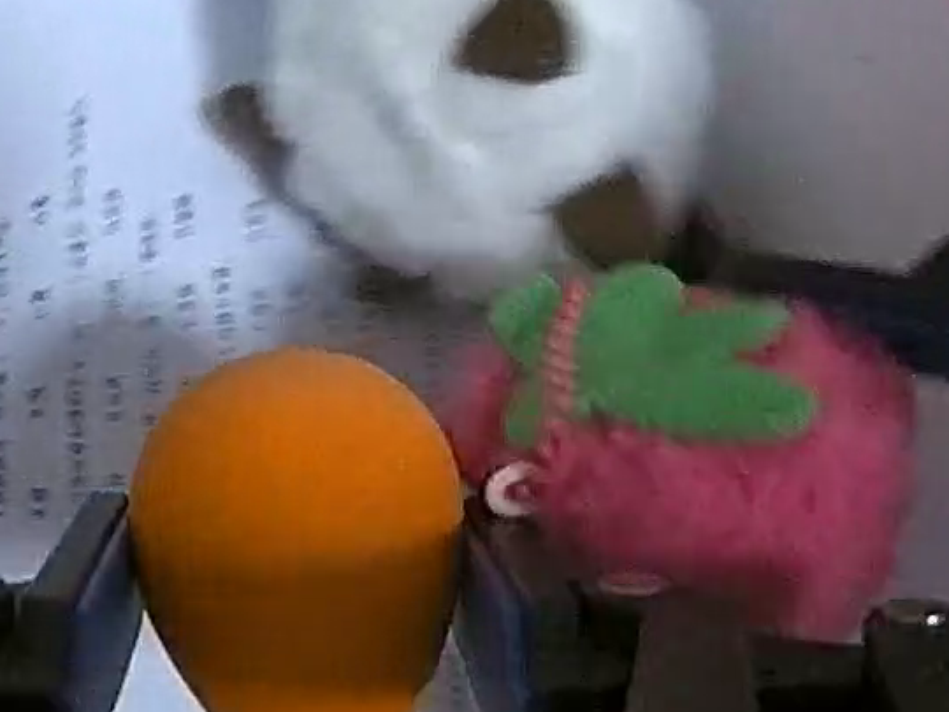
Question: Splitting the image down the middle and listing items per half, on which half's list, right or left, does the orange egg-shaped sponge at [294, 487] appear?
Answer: Left

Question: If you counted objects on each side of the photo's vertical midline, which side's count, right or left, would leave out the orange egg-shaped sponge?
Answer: Right

